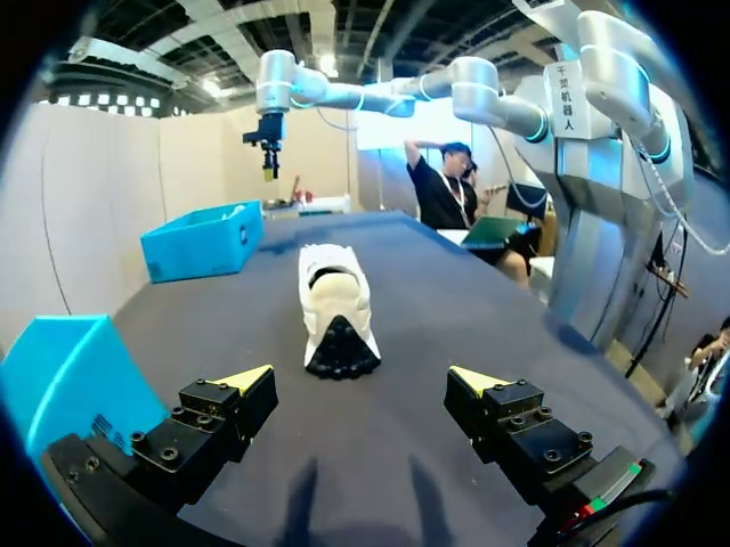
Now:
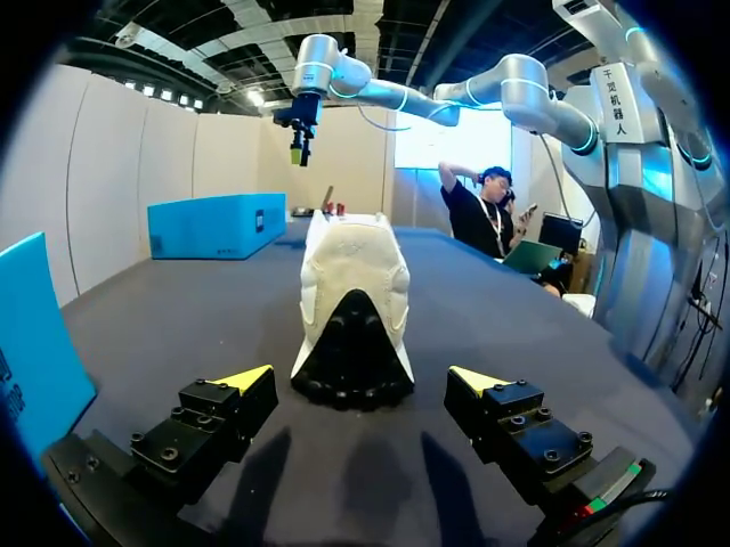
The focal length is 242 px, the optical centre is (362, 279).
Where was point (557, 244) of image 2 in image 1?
[523, 209]
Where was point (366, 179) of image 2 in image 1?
[331, 163]
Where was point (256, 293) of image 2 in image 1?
[259, 305]
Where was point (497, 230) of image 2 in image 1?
[461, 203]
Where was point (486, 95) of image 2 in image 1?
[438, 92]
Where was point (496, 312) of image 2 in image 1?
[446, 297]
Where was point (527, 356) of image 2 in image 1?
[466, 331]
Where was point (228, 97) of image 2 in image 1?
[184, 91]
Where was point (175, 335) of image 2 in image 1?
[210, 352]
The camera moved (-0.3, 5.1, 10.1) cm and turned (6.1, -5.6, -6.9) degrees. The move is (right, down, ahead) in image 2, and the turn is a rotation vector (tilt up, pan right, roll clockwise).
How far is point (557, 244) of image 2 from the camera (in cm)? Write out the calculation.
Same point in image 1: (523, 209)
Lens distortion: too large to triangulate
Estimated depth ≈ 192.7 cm
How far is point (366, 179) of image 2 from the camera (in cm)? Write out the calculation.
Same point in image 1: (331, 163)
Lens distortion: too large to triangulate
Estimated depth ≈ 232.5 cm
